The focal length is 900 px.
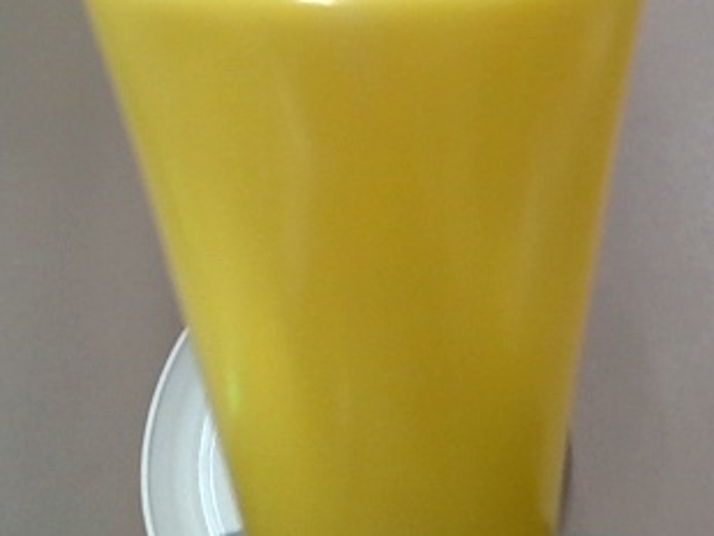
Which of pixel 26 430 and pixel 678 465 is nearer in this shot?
pixel 678 465

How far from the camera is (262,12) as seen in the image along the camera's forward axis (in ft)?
0.231

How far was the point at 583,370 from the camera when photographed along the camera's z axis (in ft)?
1.284

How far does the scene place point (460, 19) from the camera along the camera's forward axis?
0.070m

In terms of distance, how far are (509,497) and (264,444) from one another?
0.085 feet

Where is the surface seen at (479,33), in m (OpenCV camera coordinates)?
(0.010, -0.019, 0.071)

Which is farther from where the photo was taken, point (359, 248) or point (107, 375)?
point (107, 375)

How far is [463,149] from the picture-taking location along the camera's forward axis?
0.076m

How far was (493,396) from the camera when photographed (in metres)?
0.088

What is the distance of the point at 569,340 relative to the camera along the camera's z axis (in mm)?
189

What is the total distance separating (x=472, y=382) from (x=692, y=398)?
0.314m

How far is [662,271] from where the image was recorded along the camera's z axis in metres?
0.388

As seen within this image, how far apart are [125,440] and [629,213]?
0.276 m

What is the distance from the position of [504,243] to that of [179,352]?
15.70 inches

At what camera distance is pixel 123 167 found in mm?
539

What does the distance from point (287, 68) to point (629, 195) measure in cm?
36.0

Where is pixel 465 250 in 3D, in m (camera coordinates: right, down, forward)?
(0.010, -0.002, 0.081)

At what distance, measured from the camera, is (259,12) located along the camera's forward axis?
0.070 m

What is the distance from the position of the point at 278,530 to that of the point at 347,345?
0.088ft

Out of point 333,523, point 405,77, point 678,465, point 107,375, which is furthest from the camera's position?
point 107,375

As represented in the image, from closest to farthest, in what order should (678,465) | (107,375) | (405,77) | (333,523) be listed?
(405,77) → (333,523) → (678,465) → (107,375)

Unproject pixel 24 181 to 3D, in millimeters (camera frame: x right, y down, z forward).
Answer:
(-198, -54, 568)

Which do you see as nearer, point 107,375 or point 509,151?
point 509,151
